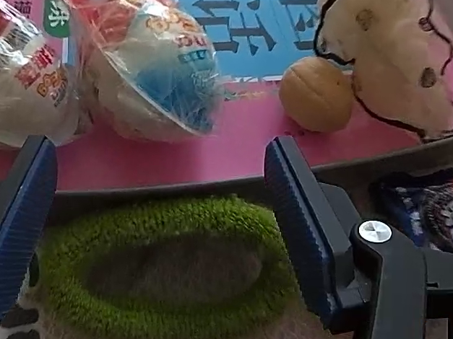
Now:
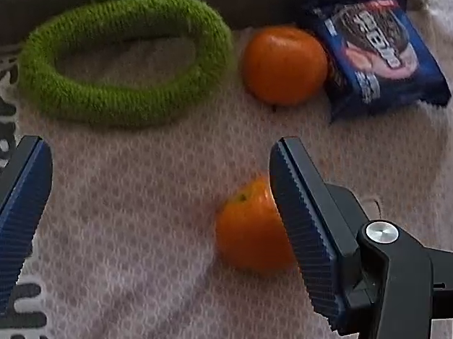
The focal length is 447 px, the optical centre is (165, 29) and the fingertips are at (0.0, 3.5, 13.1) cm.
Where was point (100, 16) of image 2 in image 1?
[146, 231]
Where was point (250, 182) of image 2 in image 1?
out of view
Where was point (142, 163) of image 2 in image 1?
out of view
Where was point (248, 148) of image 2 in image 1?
out of view
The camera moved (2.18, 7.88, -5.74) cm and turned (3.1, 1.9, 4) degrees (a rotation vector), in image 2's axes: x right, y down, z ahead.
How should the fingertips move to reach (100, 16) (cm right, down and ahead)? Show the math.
Same point in image 1: (146, 231)
Lens distortion: large, but it mostly cancels out here
With the camera's turn undone = (146, 231) rotated by (-3.1, -1.9, -4) degrees = (146, 263)
Shift in y = 263 − 16 = 247 px
Pixels from centre = 263 − 29 = 234 px
Depth = (focal length × move down − pixels from centre × move ahead) / shift = (447 × 7.88 − 234 × (-5.74)) / 247 = (3522.36 − (-1343.16)) / 247 = 4865.52 / 247 = 19.7 cm
Right of the camera = (x − centre x) × depth / focal length = (100 − 165) × 19.7 / 447 = -2.9 cm
Down from the camera = (y − centre y) × depth / focal length = (16 − 29) × 19.7 / 447 = -0.6 cm
Offset = (right, down, depth) − fingertips = (-2.9, -0.6, 19.7) − (0.0, 3.5, 13.1) = (-2.9, -4.1, 6.6) cm
Between the fingers? no
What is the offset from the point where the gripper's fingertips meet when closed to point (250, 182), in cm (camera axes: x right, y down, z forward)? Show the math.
Same point in image 1: out of view, so can't triangulate
Depth ≈ 15.8 cm
Right of the camera ≈ 3.2 cm
Down from the camera ≈ 5.7 cm
Offset = (right, down, depth) − fingertips = (3.2, 5.7, 15.8) − (0.0, 3.5, 13.1) = (3.2, 2.2, 2.7) cm
Between the fingers? no
